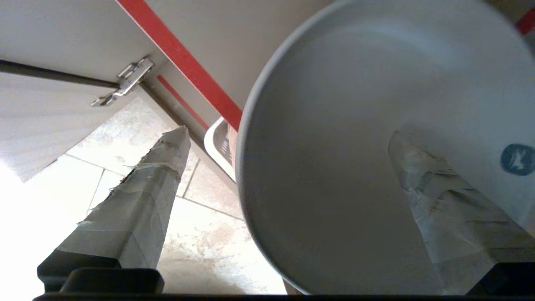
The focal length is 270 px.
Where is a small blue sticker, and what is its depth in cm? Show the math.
Location: (517, 161)
Edges: (517, 144), (517, 174)
Apparent size = 174 − 144 = 30 px
True size ≈ 1.2 cm
Depth = focal length × true size ÷ apparent size = 270 × 1.2 ÷ 30 = 10.8 cm
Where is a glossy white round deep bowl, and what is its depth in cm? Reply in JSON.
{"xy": [385, 66], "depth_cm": 10.5}
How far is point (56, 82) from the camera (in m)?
0.277
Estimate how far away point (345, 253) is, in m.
0.107
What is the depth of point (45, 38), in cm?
22.2
